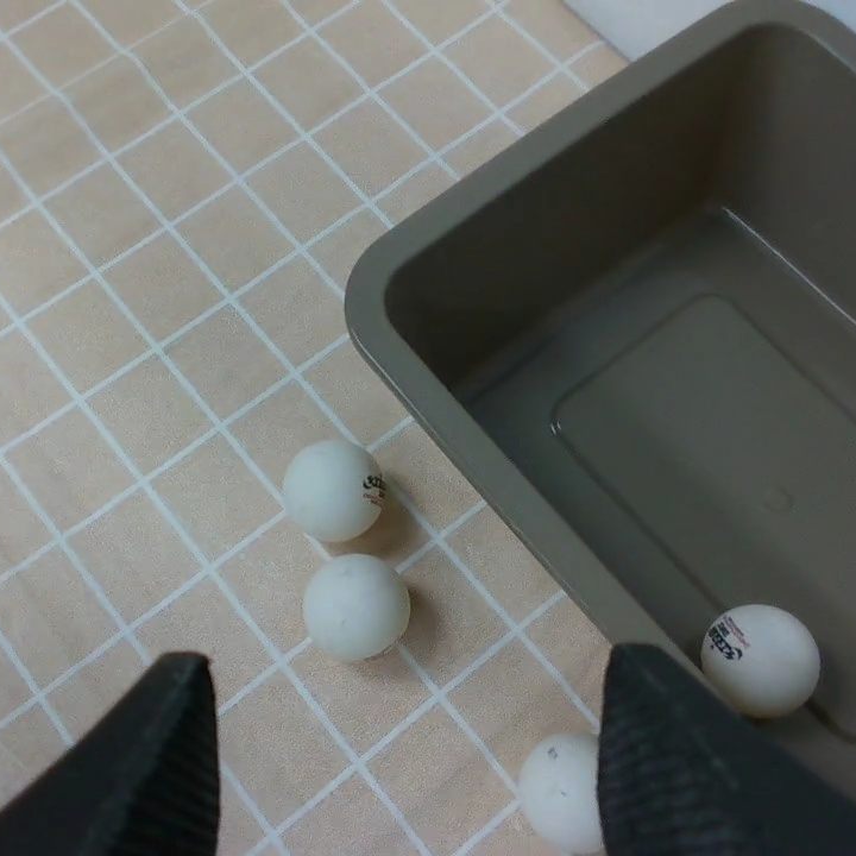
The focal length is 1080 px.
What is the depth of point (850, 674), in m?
0.41
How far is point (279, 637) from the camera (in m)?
0.42
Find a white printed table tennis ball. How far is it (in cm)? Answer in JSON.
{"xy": [761, 661], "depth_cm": 38.0}
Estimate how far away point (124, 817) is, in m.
0.08
